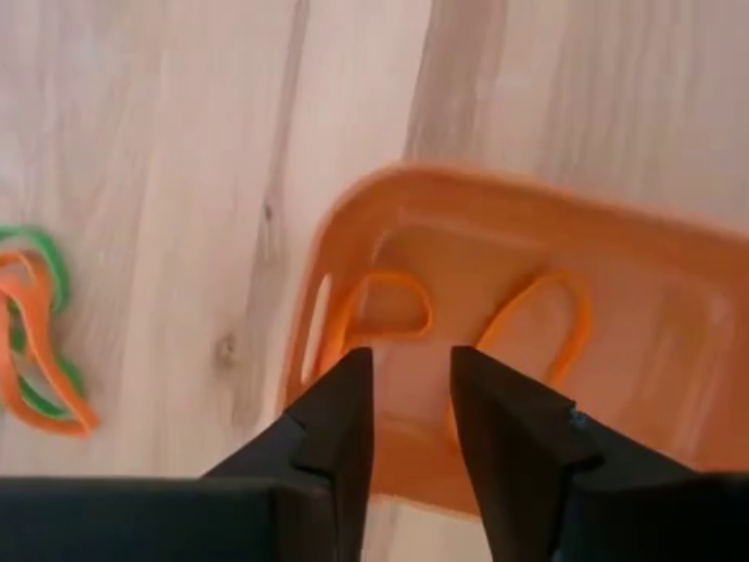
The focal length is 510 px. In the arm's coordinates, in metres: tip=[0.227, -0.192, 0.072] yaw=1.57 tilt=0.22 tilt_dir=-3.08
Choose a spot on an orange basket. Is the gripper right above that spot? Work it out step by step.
Orange basket: at (720, 348)
Spot straight below the gripper: (393, 311)
Error right in the image: about 0.114 m
Error up in the image: about -0.011 m
Image right, in the arm's axes = (cos(yaw), sin(yaw)) = (cos(1.57), sin(1.57)) = (0.001, 1.000)
Image up, in the arm's axes = (-sin(yaw), cos(yaw)) = (-1.000, 0.001)
Move = error right * image right + error up * image up = 0.114 * (0.001, 1.000) + (-0.011) * (-1.000, 0.001) = (0.011, 0.114) m
New position = tip + move = (0.227, -0.192) + (0.011, 0.114) = (0.238, -0.078) m
Length of the move = sqrt(0.011^2 + 0.114^2) = 0.115 m
Lined up (within 0.02 m)? 0.115 >= 0.02, so no
